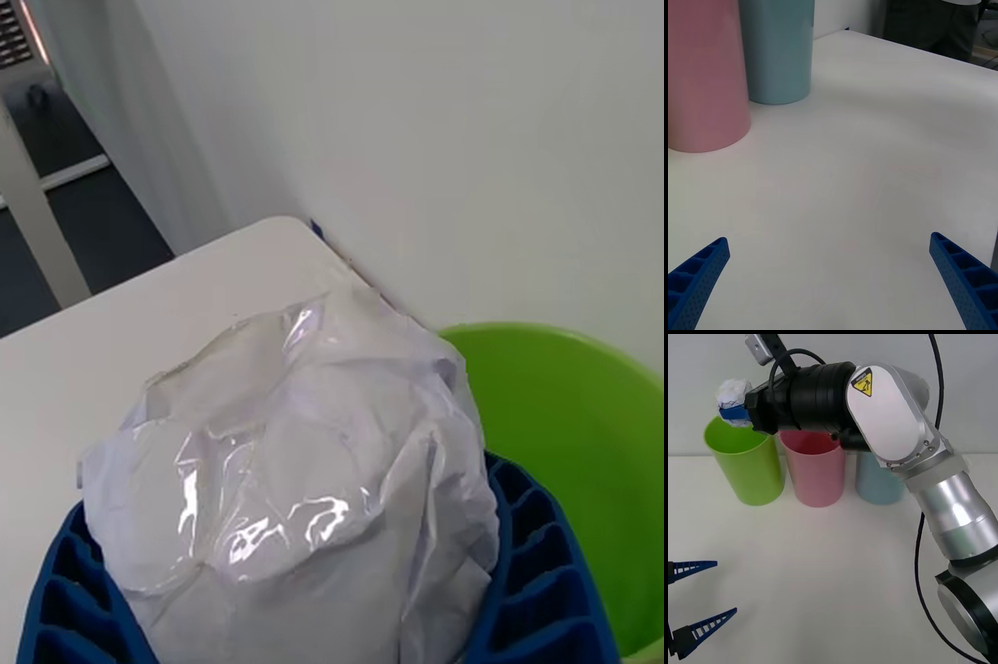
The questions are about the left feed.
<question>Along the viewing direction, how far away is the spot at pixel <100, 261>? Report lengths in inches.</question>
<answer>approximately 84.3 inches</answer>
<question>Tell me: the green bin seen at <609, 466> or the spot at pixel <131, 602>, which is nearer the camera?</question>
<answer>the spot at pixel <131, 602></answer>
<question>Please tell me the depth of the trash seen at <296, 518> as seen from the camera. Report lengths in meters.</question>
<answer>approximately 0.094 meters</answer>
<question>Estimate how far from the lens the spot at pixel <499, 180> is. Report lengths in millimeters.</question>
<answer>approximately 459 millimeters</answer>
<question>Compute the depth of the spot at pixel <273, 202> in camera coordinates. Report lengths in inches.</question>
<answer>approximately 35.6 inches</answer>
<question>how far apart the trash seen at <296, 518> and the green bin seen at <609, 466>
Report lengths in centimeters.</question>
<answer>approximately 30.8 centimeters</answer>
